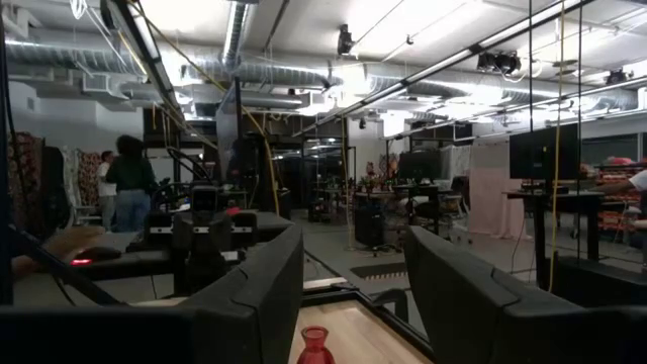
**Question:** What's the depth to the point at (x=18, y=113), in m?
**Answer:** 4.763 meters

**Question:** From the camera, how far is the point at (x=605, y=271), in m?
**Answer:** 1.871 meters

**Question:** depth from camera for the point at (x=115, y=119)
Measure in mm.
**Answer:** 5293 millimeters

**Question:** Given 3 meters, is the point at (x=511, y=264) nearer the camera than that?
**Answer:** no

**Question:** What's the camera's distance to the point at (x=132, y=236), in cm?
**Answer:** 122.8 centimeters

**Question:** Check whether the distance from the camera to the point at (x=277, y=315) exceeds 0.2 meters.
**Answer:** no

